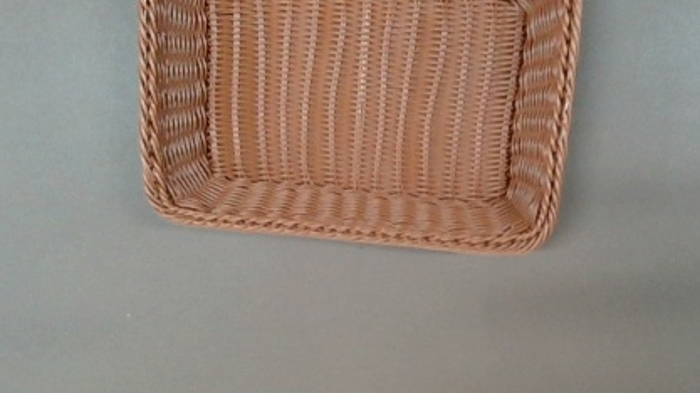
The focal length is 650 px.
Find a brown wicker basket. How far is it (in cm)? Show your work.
Location: (356, 81)
Opposite edges: (142, 59), (571, 101)
Apparent span = √((571 − 142)² + (101 − 59)²) = 431 px
Physical span ≈ 34.3 cm
Depth = focal length × physical span ÷ apparent span = 650 × 34.3 ÷ 431 = 51.7 cm
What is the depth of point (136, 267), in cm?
61.5
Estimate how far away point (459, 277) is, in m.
0.614
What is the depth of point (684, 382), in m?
0.634
